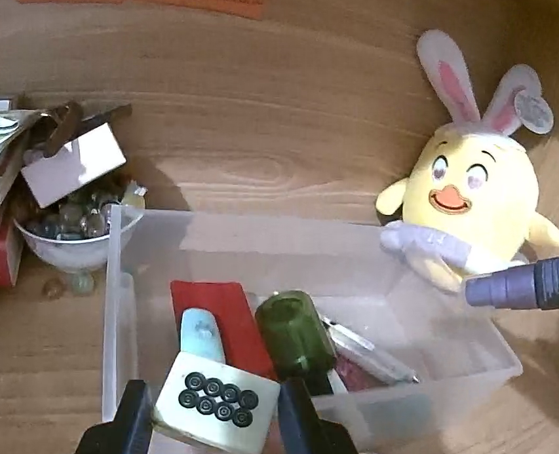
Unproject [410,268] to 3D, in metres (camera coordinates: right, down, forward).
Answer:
(0.120, 0.034, 0.353)

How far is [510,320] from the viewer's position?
0.416 m

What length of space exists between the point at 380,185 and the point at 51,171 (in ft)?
1.188

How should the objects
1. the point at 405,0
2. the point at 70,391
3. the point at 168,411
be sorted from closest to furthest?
the point at 168,411 < the point at 70,391 < the point at 405,0

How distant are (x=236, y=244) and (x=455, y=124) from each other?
28.3cm

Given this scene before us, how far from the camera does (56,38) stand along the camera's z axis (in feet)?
0.872

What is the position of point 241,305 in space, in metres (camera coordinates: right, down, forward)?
(-0.026, 0.054, 0.275)

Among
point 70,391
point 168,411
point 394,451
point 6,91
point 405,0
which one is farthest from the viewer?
point 405,0

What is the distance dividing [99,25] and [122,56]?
0.034 metres

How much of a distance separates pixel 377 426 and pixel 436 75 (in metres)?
0.357

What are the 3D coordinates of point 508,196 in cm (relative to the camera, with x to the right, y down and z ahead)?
(22.6, -3.8, 35.2)

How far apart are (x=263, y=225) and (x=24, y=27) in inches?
9.98

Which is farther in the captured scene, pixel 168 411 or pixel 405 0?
pixel 405 0

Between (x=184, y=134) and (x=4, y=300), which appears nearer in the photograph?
(x=4, y=300)

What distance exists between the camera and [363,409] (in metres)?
0.183

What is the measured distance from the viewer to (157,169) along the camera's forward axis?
0.365m

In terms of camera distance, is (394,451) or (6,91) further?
(6,91)

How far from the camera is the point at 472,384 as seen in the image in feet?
0.692

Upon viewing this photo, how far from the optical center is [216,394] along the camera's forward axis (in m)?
0.109

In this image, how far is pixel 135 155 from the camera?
34.9 centimetres

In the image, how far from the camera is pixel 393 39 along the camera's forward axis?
1.245 feet

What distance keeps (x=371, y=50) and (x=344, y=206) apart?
18.4cm

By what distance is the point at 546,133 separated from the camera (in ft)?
1.279
